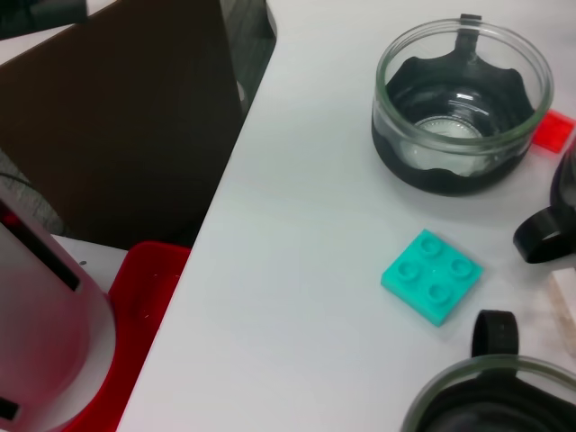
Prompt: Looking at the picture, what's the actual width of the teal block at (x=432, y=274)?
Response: About 3.0 cm

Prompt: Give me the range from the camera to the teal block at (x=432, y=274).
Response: About 23.3 cm

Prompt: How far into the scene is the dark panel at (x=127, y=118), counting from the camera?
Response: About 83.2 cm

